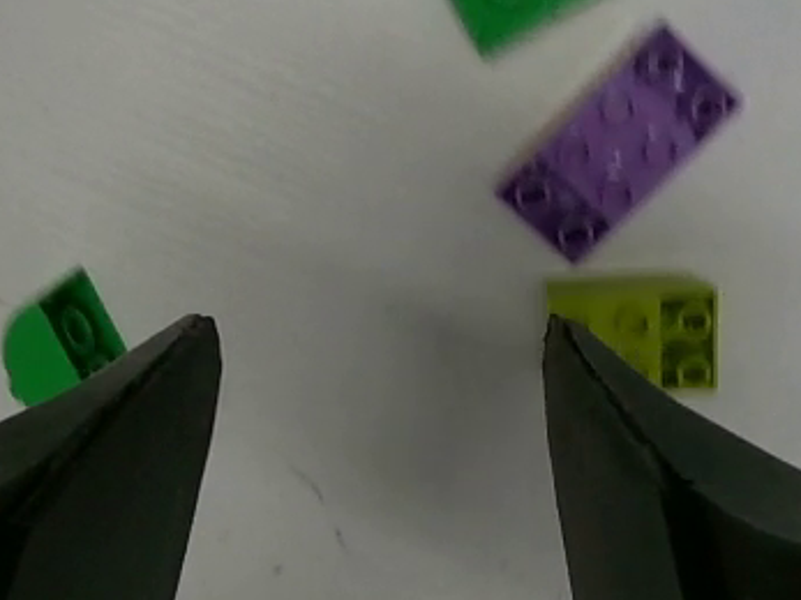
Which way does the yellow-green lego at (x=656, y=319) need to move, left or right, to be horizontally centred in the photo?
Left.
Toward the yellow-green lego at (x=656, y=319), how far does the purple lego at (x=631, y=135) need to go in each camera direction: left/right, up/down, forward/back?
Right: 1 centimeter, then down: 5 centimeters, then forward: 1 centimeter.
